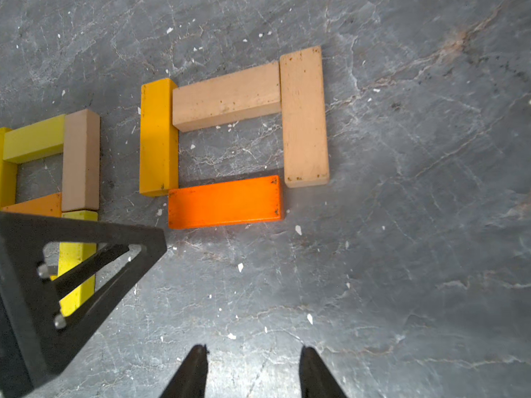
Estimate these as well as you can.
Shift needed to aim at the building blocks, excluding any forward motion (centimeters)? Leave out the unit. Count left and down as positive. [+2.5, -8.1]
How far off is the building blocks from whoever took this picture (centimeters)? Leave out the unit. 18.8
